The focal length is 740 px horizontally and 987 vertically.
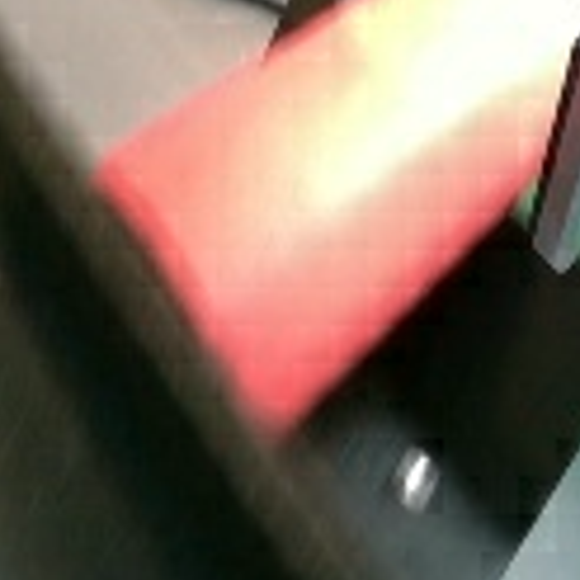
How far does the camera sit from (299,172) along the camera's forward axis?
13.0 centimetres

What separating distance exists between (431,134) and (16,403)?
0.085 metres

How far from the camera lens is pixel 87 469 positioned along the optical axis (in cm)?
13.7

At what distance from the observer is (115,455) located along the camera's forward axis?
14.3 cm

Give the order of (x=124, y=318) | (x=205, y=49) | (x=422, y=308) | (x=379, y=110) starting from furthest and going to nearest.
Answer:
(x=205, y=49)
(x=422, y=308)
(x=379, y=110)
(x=124, y=318)

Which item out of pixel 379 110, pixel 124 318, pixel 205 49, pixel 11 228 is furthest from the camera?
pixel 205 49

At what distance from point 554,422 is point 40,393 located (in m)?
0.113

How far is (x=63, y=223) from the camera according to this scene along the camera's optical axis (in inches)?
4.80

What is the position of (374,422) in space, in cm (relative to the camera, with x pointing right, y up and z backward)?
(2.2, -2.4, -18.7)

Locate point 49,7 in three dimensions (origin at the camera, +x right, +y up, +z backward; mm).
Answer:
(-87, 77, -267)

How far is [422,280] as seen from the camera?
0.143 m

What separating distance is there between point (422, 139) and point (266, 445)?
61mm

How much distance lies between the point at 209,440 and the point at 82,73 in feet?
0.553

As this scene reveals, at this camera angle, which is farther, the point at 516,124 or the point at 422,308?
the point at 422,308

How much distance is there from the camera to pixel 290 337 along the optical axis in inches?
4.90

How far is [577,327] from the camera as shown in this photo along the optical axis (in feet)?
0.553

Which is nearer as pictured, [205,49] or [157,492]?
[157,492]

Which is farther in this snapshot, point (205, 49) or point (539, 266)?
point (205, 49)

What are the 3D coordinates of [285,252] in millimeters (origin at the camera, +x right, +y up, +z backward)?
(-1, 5, -125)

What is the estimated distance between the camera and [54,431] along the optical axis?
138 mm

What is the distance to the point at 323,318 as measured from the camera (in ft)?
0.419

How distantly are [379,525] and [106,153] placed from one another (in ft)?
0.379

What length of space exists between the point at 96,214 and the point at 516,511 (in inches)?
4.61
